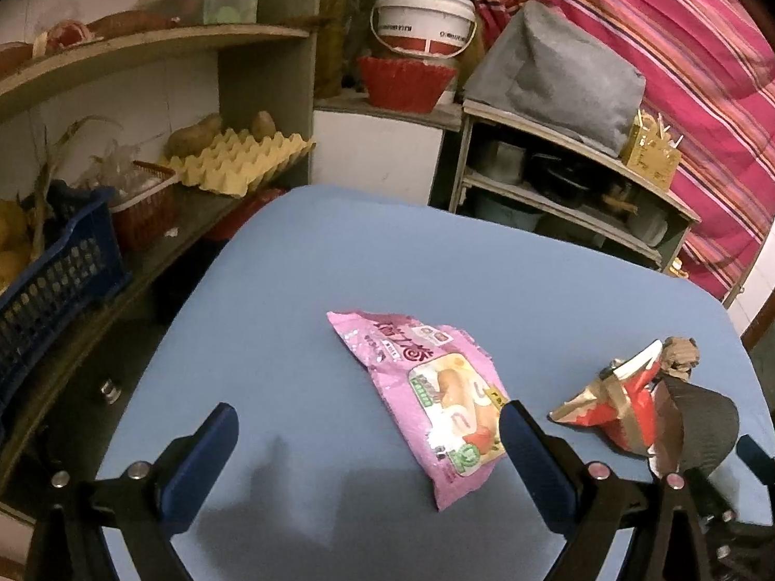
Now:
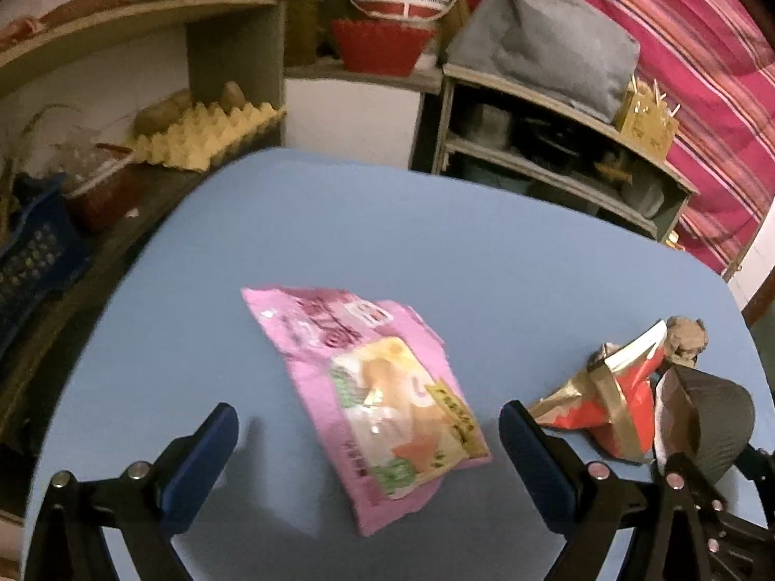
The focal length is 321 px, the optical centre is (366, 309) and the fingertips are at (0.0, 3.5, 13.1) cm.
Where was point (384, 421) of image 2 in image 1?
[456, 415]
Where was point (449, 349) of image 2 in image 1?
[495, 363]
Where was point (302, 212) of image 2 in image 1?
[358, 247]
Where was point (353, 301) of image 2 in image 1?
[417, 326]
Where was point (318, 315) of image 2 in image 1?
[393, 335]
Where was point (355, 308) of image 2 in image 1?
[420, 331]
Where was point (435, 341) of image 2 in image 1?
[486, 357]
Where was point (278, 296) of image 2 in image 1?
[357, 319]
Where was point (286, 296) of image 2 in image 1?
[363, 319]
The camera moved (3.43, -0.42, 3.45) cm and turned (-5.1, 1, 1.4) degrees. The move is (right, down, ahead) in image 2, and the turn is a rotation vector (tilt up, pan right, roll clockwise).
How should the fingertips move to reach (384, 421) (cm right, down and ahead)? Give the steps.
In image 1: (456, 415)
Lens distortion: too large to triangulate
Estimated depth ≈ 11.2 cm
Right of the camera = (x - centre x) × depth / focal length = (384 - 366) × 11.2 / 321 = 0.6 cm
Down from the camera = (y - centre y) × depth / focal length = (421 - 309) × 11.2 / 321 = 3.9 cm
From the fingertips = (right, down, depth) - fingertips = (0.6, 3.9, 11.2) - (0.0, 3.5, 13.1) = (0.6, 0.4, -1.9) cm
Would closing now pinch that exact spot? yes
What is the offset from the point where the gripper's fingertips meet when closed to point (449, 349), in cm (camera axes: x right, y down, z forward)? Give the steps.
In image 1: (495, 363)
Lens distortion: too large to triangulate
Estimated depth ≈ 16.0 cm
Right of the camera = (x - centre x) × depth / focal length = (449 - 366) × 16.0 / 321 = 4.1 cm
Down from the camera = (y - centre y) × depth / focal length = (349 - 309) × 16.0 / 321 = 2.0 cm
From the fingertips = (right, down, depth) - fingertips = (4.1, 2.0, 16.0) - (0.0, 3.5, 13.1) = (4.1, -1.5, 2.9) cm
Would closing now pinch that exact spot? no
